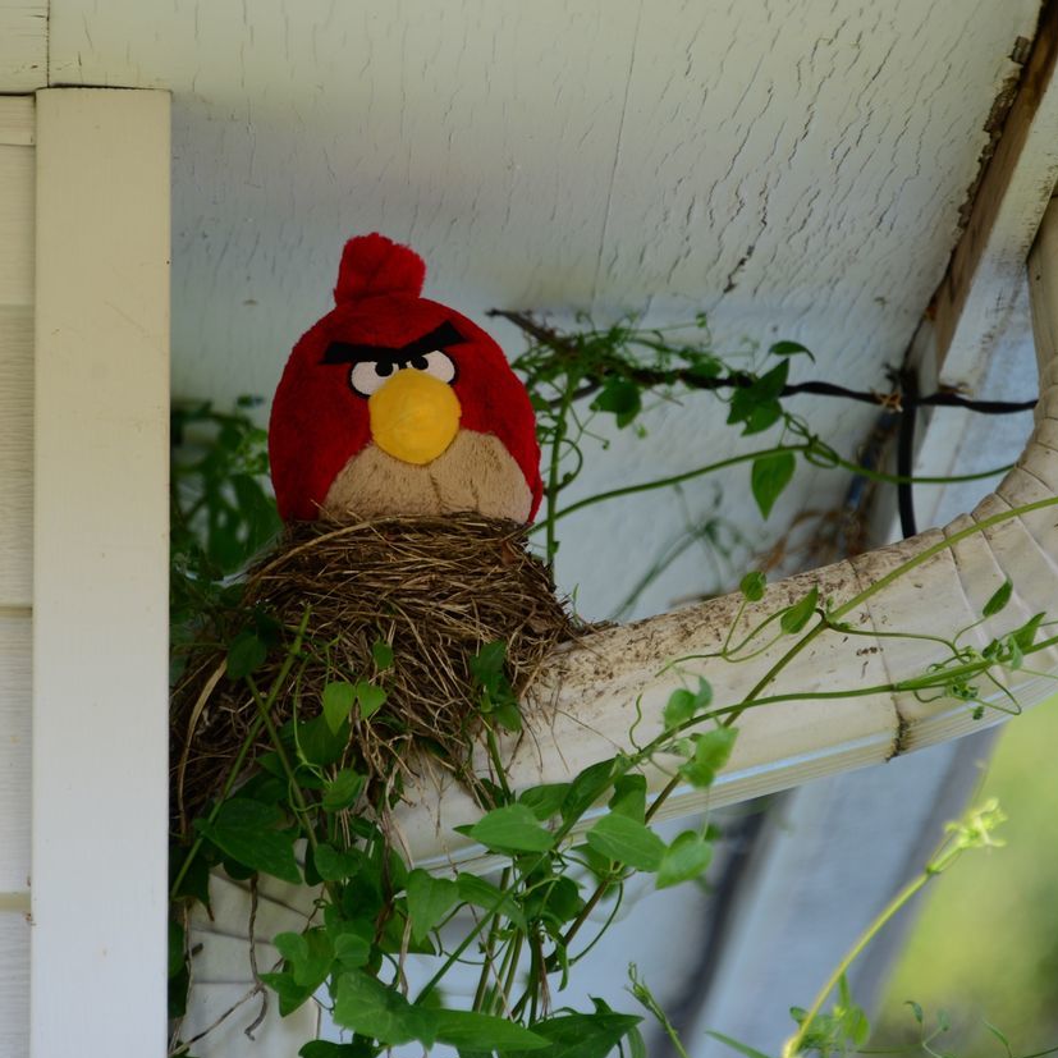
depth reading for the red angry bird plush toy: 44.0 in.
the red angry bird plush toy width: 4.5 in.
